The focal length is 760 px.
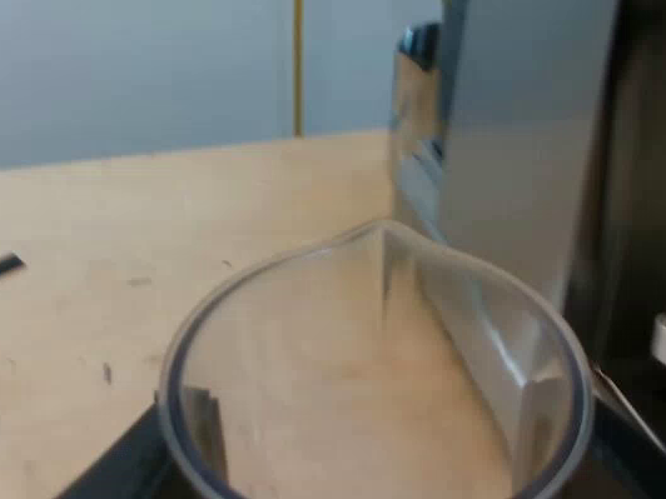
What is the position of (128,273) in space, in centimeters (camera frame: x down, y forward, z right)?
(1.4, 43.6, -11.7)

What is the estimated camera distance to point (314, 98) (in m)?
1.00

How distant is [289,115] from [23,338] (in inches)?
26.15

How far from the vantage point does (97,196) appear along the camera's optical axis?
502mm

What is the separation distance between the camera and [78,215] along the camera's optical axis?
0.48 metres

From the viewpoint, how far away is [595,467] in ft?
0.29

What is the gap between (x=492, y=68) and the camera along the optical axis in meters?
0.30

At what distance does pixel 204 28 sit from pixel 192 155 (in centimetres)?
42.2

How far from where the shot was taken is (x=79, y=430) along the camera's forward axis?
0.34 meters

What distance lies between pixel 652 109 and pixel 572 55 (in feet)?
0.10

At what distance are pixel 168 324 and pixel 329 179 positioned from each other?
17.3 cm

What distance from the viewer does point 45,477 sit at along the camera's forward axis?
32.1 cm

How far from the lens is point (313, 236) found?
468 millimetres

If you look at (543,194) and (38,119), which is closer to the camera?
(543,194)

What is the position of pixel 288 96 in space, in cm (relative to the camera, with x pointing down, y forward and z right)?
(-19.7, 99.2, -5.7)

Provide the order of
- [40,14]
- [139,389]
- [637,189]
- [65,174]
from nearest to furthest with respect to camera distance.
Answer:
[637,189]
[139,389]
[65,174]
[40,14]

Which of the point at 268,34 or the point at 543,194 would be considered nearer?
the point at 543,194
